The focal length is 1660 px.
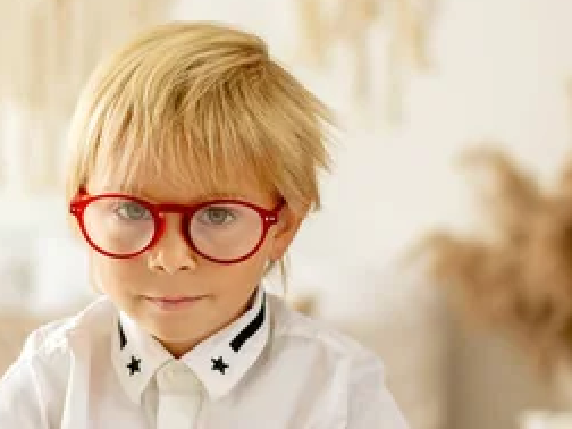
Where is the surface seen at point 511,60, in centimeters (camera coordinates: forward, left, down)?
(346, -47, -32)

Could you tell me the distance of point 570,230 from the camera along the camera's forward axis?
3.13 metres

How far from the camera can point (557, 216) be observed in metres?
3.12

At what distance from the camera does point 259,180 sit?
130 centimetres

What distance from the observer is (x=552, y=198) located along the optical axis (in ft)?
10.4

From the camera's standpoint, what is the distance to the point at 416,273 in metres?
3.41

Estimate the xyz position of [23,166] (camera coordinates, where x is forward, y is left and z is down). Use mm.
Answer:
(3536, 560, -102)

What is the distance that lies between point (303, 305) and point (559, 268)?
0.49 m

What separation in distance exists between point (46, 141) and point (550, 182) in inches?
41.8

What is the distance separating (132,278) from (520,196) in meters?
2.07

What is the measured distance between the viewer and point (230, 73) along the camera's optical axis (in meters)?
1.31

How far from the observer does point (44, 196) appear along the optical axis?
3546 mm

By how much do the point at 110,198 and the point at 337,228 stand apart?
2237 mm

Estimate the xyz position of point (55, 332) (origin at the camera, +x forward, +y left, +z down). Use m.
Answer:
(1.39, 0.19, 0.10)

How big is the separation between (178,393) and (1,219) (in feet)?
7.42

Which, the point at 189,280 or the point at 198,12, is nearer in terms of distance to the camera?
the point at 189,280

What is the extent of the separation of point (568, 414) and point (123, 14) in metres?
1.25

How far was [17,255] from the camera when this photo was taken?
3368 millimetres

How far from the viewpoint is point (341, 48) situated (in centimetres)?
347

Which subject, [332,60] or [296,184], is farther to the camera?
[332,60]
